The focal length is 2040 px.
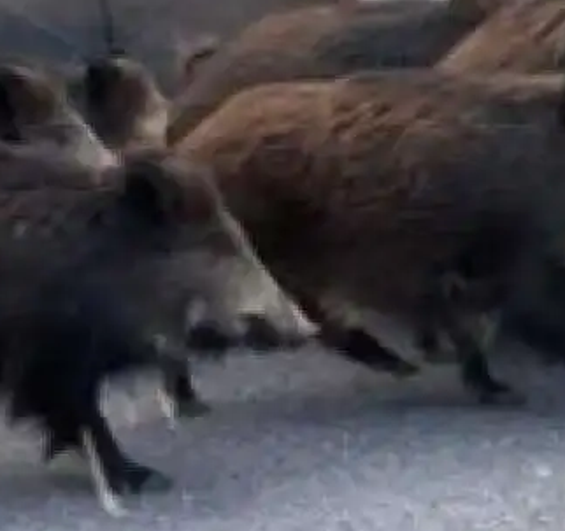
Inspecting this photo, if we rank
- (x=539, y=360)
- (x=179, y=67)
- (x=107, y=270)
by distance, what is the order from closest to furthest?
(x=107, y=270), (x=539, y=360), (x=179, y=67)

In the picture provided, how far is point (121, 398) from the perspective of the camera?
18.9 ft

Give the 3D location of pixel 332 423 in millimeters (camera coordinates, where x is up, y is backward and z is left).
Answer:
(-413, -5373, -132)

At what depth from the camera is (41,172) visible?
16.3 feet

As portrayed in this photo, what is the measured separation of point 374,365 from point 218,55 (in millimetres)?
1488

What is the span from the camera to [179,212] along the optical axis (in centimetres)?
482

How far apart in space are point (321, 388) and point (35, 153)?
114cm

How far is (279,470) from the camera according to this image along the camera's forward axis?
16.4 ft

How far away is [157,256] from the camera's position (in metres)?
4.83

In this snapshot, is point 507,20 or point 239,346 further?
point 507,20

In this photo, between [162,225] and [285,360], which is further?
[285,360]

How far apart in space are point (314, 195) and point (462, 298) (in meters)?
0.47

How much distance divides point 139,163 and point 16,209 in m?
0.32

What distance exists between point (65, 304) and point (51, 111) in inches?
54.2

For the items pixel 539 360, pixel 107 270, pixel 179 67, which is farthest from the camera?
pixel 179 67

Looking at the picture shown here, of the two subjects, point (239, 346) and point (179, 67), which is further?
point (179, 67)

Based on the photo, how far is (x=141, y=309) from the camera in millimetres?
4802

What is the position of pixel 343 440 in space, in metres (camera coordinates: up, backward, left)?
(-0.44, -5.19, -0.15)

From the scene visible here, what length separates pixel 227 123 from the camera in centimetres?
552

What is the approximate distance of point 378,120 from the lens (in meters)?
5.30

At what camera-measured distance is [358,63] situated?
642 centimetres

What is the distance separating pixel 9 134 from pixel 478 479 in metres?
1.97

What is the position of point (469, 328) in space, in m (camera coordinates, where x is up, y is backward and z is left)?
(-0.16, -5.33, -0.49)
